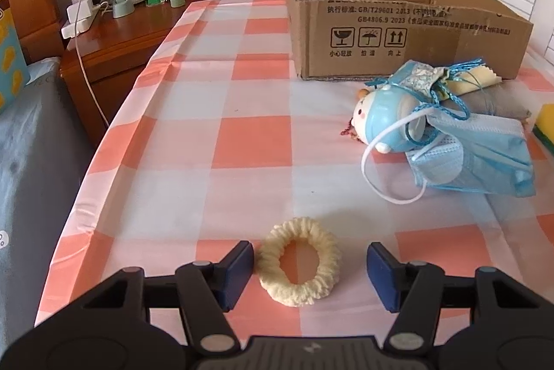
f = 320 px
Query: What's the minimum gripper opening that fits around the cream scrunchie?
Result: Around 1.6 inches
Query: Please compare the cardboard box and the wooden nightstand and say which is nearer to the camera.
Result: The cardboard box
